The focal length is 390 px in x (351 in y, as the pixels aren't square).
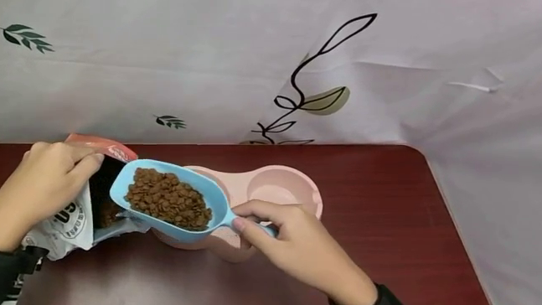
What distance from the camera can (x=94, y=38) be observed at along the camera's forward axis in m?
0.441

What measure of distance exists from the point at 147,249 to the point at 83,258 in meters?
0.103

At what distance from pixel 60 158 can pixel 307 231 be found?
25.9 centimetres

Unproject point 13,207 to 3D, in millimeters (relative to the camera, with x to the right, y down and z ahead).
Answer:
(-237, 58, 319)

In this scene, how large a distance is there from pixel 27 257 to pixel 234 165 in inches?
21.47

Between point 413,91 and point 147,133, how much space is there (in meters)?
0.442

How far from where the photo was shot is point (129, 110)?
0.597 metres

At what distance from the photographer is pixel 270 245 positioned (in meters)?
0.402

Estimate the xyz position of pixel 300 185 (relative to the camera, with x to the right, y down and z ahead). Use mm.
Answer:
(48, 62, 695)

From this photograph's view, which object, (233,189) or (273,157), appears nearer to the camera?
(233,189)

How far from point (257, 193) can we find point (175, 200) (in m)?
0.253

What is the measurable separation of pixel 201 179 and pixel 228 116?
22.3cm

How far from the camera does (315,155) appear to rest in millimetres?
875

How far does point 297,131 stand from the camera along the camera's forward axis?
74.4 centimetres

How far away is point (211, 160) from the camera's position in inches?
32.34

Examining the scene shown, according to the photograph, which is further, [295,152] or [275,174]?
[295,152]

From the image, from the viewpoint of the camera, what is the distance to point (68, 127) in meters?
0.615

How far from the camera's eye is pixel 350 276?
401 millimetres

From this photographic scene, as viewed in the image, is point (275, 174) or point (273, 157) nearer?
point (275, 174)

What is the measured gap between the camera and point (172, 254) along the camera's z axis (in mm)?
615

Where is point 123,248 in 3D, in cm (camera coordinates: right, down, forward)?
(-23.2, 17.3, 58.9)
